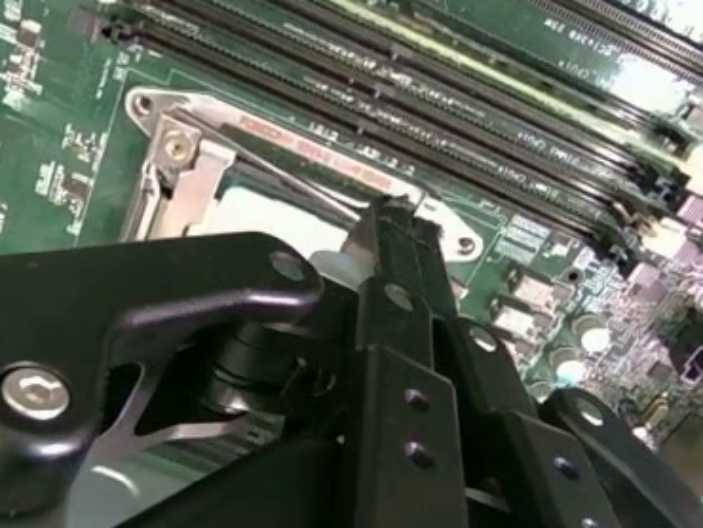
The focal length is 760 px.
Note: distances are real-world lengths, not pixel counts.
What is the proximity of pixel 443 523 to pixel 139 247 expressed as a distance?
0.055 m

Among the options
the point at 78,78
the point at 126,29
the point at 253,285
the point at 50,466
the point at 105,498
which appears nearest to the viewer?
the point at 50,466

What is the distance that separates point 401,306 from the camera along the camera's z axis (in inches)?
4.79

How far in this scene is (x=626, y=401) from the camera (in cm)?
23.1

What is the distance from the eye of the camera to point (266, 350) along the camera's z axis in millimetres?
111

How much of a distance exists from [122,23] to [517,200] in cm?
10.8

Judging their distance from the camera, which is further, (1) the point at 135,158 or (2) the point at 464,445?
(1) the point at 135,158

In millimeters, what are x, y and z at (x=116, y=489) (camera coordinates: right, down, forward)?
(-78, 74, 244)

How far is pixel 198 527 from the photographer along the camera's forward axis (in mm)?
71

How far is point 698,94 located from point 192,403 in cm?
14.8

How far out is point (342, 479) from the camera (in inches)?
3.19

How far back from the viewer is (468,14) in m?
0.182

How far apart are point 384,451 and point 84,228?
6.16 inches

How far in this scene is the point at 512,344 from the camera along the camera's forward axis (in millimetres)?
217

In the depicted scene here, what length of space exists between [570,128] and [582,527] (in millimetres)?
129

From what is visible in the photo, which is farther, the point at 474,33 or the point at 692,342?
the point at 692,342

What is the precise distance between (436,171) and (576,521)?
124mm

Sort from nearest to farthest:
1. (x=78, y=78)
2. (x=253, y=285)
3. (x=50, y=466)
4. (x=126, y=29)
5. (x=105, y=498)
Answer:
(x=50, y=466), (x=253, y=285), (x=126, y=29), (x=78, y=78), (x=105, y=498)

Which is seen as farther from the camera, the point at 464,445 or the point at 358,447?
the point at 464,445

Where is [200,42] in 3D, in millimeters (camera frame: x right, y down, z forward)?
(-37, -54, 185)

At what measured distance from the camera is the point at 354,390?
0.313 ft

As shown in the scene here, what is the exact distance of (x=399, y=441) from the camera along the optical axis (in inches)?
3.36

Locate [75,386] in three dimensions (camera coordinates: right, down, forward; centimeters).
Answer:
(-2.8, 1.2, 7.5)
